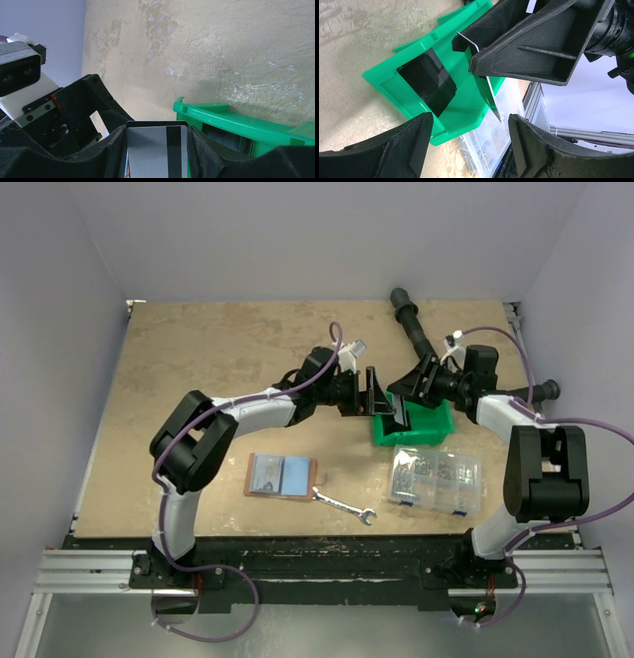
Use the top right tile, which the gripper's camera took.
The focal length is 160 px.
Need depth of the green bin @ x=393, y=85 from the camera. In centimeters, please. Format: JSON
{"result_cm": 15.7}
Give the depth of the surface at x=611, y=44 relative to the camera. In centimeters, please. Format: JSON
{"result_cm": 17.1}
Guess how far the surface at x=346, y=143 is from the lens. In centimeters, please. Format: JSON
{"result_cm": 15.9}
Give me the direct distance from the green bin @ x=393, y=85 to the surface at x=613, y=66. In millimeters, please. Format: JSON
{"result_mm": 596}
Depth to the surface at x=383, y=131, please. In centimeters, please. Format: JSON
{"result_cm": 18.6}
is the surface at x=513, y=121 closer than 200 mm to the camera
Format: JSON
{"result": true}
